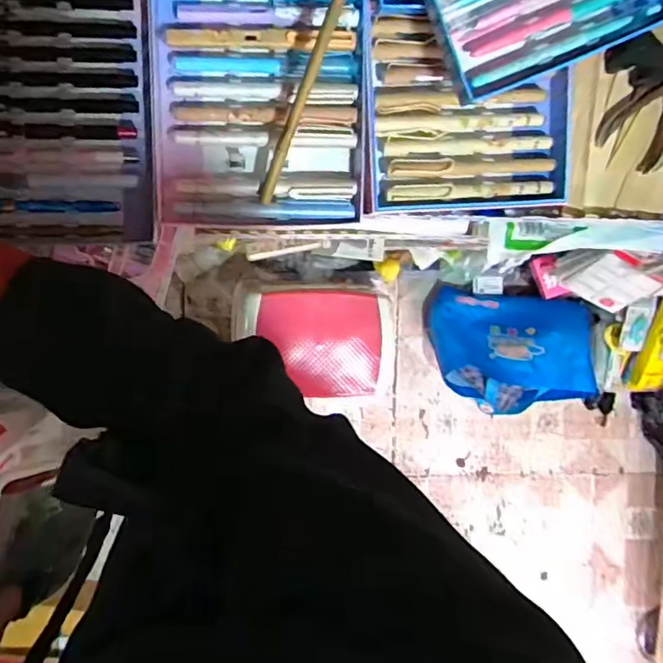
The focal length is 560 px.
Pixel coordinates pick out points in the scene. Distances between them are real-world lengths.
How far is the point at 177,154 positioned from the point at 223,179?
0.04 metres

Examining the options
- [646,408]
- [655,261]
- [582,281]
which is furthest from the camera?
[646,408]

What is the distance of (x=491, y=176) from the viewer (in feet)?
1.57

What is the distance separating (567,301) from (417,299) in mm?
321

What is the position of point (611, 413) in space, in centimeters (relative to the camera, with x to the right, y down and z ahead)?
(69.0, 19.7, 147.4)

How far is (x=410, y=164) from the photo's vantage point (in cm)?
45.8

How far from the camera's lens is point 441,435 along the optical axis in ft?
4.60

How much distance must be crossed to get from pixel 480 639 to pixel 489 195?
1.103 feet

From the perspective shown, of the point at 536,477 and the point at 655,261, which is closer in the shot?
the point at 655,261

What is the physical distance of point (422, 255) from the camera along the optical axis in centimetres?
117.9

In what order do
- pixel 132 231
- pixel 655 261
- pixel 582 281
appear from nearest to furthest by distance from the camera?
pixel 132 231 → pixel 655 261 → pixel 582 281

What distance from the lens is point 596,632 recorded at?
1525 millimetres

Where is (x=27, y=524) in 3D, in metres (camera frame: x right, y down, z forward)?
(-0.237, 0.149, 0.426)

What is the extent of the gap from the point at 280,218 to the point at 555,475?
4.161 ft

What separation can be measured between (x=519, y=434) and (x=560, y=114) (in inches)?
43.03

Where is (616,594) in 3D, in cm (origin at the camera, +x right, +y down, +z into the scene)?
(70.2, 64.8, 151.0)

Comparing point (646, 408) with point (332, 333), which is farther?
point (646, 408)

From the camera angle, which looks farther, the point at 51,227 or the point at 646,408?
the point at 646,408

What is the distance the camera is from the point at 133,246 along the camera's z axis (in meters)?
0.59

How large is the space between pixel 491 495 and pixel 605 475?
11.68 inches

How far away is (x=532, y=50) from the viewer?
0.40 meters

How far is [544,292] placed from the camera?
1293mm

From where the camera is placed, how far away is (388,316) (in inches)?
42.53
